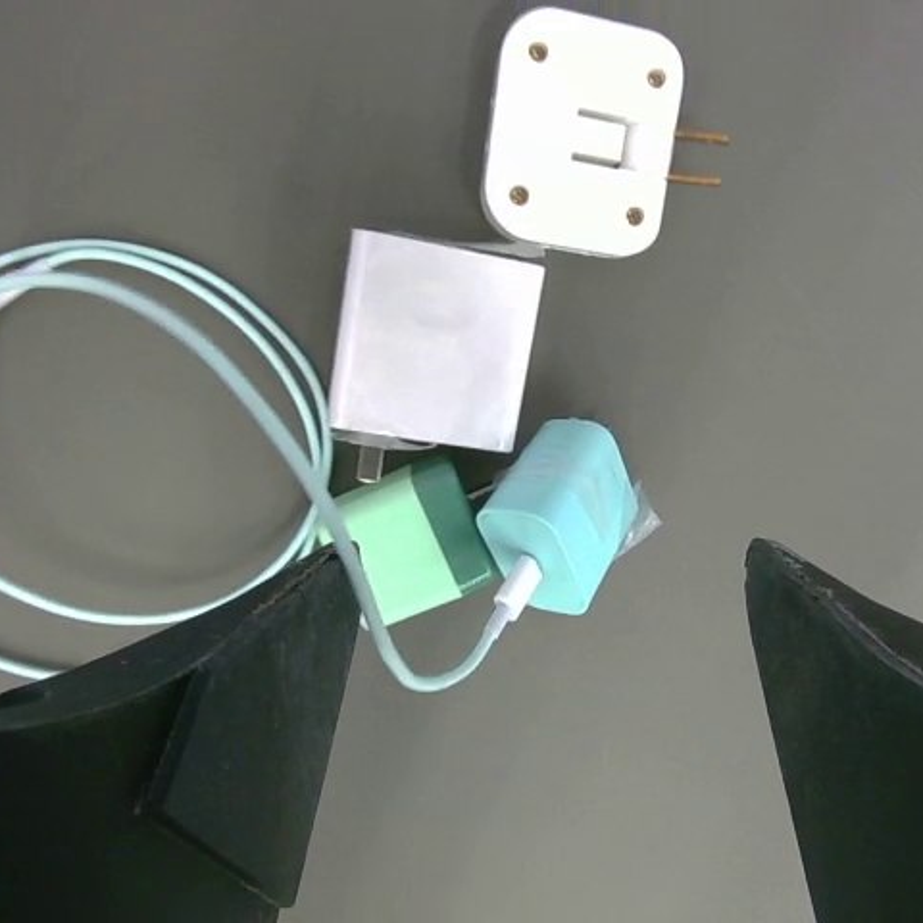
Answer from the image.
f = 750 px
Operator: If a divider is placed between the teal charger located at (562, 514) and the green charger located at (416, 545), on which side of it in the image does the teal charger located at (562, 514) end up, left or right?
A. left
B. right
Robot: B. right
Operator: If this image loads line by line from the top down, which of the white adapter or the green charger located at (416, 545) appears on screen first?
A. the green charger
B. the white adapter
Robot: B. the white adapter
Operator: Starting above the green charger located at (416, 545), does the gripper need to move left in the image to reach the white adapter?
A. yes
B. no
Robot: B. no
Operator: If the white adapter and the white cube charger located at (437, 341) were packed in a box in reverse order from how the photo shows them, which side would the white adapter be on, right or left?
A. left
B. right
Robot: A. left
